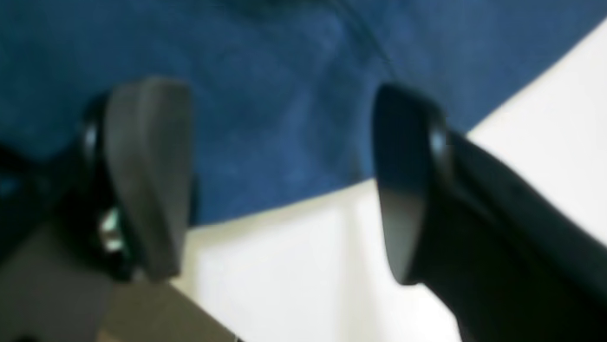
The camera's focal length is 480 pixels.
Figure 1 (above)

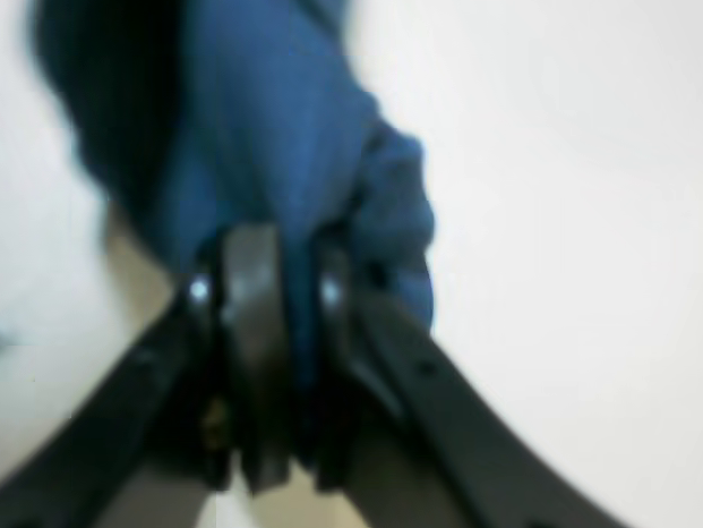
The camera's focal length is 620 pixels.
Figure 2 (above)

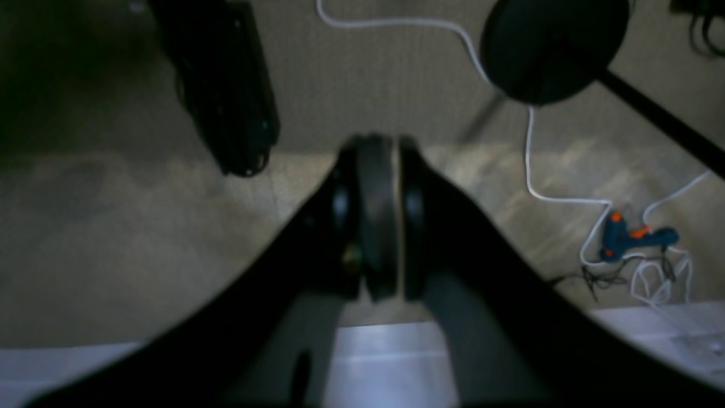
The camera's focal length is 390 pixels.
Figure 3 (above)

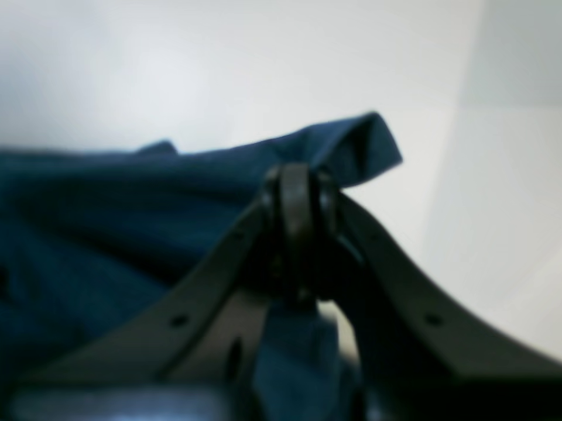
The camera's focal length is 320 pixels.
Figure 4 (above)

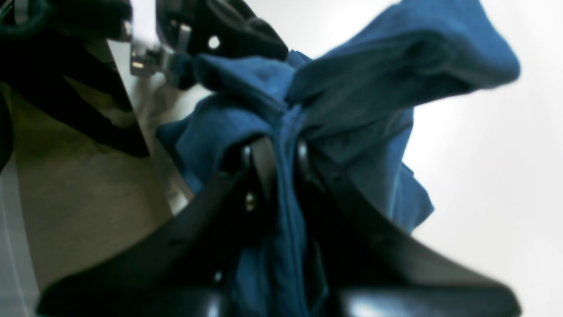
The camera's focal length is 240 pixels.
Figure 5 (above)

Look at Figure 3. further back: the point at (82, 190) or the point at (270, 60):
the point at (82, 190)
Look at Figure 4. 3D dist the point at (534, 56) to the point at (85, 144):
333 mm
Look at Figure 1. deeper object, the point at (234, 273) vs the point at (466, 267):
the point at (234, 273)
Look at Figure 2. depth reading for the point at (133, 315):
203 mm
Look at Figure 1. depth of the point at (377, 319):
170 mm
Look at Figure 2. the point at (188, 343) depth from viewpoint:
89 mm
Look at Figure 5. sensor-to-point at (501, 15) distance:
221 mm
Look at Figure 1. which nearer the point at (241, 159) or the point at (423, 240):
the point at (423, 240)
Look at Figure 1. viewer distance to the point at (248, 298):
163 mm
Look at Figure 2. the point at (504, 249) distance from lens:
230 mm
